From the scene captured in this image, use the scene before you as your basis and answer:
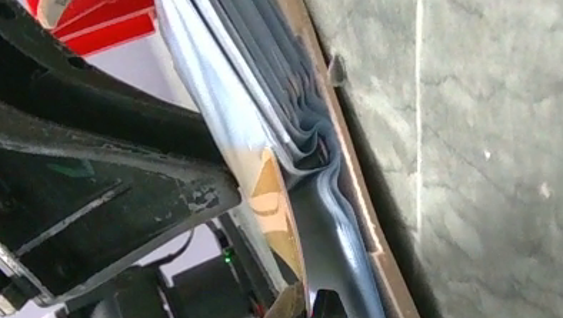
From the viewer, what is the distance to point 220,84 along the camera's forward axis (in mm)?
140

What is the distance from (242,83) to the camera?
125 millimetres

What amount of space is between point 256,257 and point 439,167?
42.8 centimetres

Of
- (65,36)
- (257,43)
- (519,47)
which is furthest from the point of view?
(65,36)

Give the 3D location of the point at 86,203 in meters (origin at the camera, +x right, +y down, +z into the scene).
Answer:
(-0.065, 0.015, 0.215)

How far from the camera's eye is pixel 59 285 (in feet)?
0.73

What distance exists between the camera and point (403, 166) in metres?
0.10

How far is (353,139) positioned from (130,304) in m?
0.41

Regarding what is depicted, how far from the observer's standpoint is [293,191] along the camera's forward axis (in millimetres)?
127

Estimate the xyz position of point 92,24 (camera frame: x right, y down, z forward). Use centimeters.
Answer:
(-10.0, -7.1, 34.8)

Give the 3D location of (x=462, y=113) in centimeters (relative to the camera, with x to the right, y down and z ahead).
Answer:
(2.2, -0.5, 7.4)

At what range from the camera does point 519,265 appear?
7.3 centimetres

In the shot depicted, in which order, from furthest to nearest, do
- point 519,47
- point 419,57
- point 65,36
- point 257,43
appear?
point 65,36 → point 257,43 → point 419,57 → point 519,47

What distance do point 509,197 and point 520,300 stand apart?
0.053ft

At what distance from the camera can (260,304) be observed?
1.665 ft

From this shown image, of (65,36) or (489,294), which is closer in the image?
(489,294)

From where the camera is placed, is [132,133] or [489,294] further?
[132,133]

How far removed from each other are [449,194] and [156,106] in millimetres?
161

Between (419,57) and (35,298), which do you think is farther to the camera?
(35,298)

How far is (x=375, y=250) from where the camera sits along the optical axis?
0.377ft

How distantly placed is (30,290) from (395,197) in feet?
0.53

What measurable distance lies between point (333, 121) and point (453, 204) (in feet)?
0.11

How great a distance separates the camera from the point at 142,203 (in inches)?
8.31
